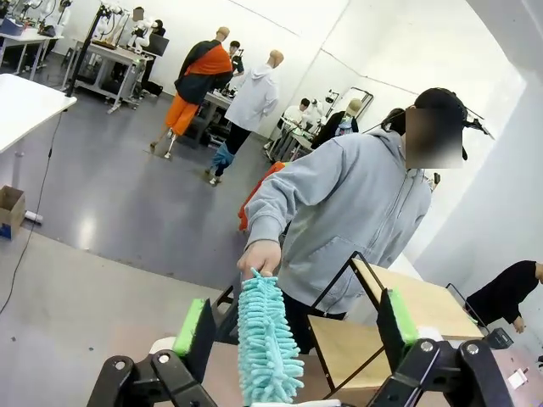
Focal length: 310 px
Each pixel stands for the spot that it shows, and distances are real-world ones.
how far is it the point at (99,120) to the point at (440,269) 401.6 cm
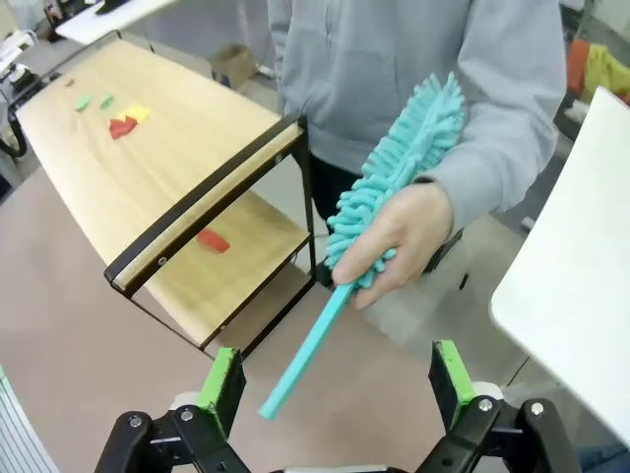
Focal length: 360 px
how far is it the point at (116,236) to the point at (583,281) 71.0 cm
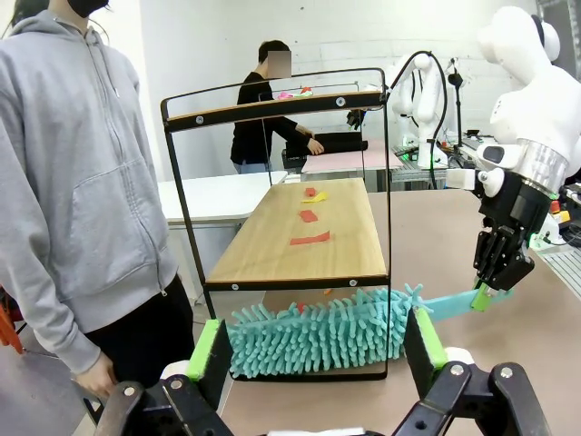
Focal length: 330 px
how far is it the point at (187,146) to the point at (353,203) 179.2 cm
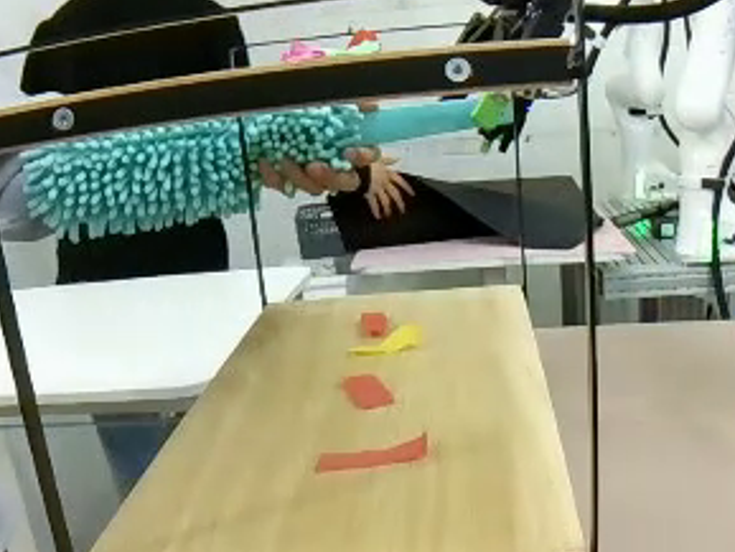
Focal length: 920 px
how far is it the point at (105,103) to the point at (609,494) 52.2 cm
